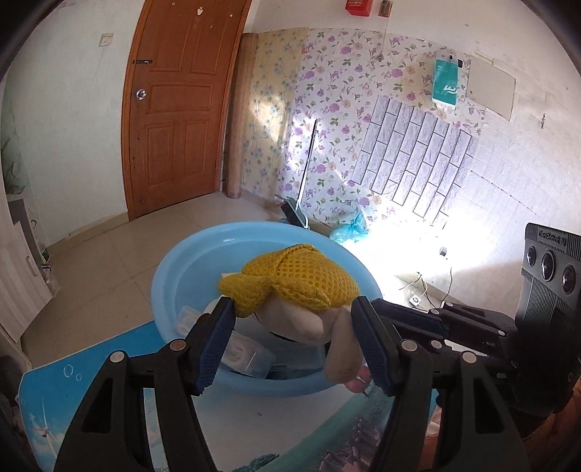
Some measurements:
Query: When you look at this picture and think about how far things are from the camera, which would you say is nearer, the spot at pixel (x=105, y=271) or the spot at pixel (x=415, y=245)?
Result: the spot at pixel (x=105, y=271)
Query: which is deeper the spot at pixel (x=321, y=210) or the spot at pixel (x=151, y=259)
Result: the spot at pixel (x=321, y=210)
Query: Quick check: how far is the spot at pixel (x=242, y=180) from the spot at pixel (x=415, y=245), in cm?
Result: ~147 cm
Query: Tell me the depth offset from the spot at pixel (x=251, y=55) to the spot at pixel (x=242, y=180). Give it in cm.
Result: ~60 cm
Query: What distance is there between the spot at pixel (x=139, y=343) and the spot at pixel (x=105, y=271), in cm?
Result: ~108 cm
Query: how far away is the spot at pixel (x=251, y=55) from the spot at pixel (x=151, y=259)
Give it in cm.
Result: ~163 cm
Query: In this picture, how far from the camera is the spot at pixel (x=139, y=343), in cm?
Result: ~22 cm
